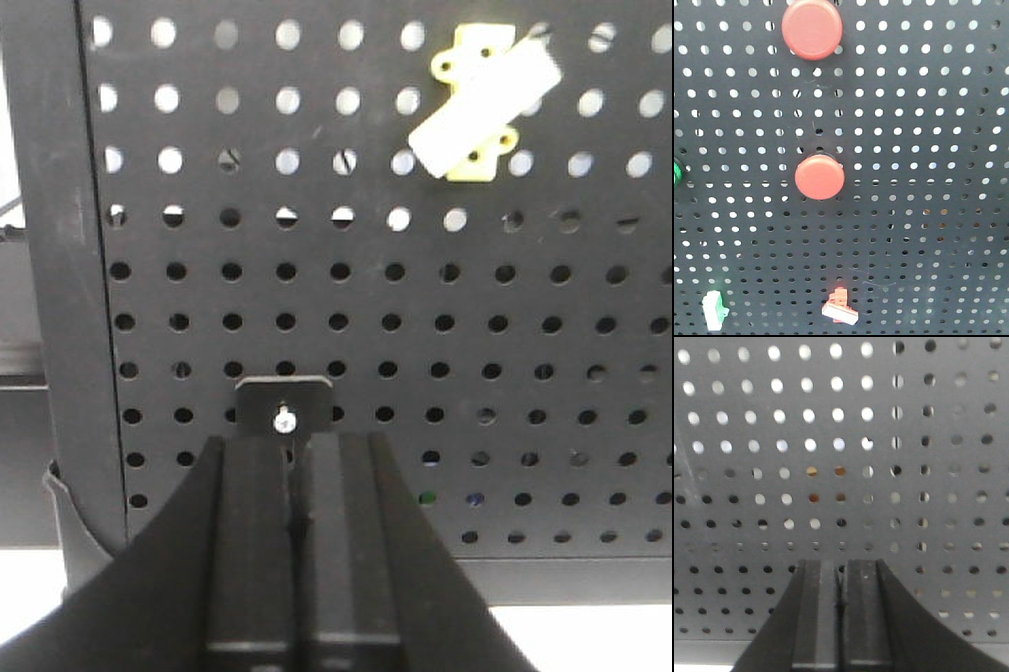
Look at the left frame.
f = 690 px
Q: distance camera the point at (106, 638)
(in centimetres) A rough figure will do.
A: 6 centimetres.
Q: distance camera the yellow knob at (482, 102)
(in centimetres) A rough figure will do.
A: 15 centimetres.
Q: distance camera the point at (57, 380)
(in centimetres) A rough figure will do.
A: 19 centimetres.
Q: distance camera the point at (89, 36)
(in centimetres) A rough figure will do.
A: 18 centimetres.
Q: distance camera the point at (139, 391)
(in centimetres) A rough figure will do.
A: 20 centimetres.
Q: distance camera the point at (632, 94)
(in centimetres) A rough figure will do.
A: 17 centimetres.
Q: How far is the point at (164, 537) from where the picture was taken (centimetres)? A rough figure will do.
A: 8 centimetres.
